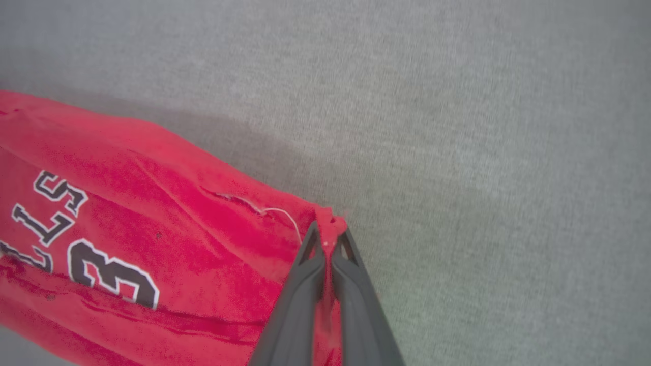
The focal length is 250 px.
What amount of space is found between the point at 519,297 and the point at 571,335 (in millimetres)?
37

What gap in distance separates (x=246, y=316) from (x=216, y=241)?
5.0cm

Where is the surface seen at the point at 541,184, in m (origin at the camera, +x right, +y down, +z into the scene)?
(0.136, 0.001, 0.153)

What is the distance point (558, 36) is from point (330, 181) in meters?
0.202

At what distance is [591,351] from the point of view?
0.135 m

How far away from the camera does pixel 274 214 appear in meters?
0.149

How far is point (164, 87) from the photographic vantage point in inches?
7.58

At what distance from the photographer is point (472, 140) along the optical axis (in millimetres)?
161

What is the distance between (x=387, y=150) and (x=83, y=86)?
10.15 inches

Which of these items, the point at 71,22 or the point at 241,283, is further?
the point at 71,22

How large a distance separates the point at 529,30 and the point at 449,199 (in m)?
0.146

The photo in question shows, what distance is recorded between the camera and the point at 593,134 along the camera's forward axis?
6.17 inches

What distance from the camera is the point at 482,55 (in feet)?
0.572

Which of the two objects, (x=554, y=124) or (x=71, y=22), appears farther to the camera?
(x=71, y=22)

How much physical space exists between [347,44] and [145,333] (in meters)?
0.239

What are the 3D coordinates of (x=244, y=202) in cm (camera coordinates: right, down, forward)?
(-4.8, 1.1, 15.2)

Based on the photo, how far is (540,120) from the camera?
0.161 metres

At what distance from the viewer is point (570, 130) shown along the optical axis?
15.8 cm

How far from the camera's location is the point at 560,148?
0.156m

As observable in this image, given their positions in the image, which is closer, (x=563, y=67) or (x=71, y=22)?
(x=563, y=67)

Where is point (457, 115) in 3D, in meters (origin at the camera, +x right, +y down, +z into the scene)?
(0.089, -0.045, 0.165)
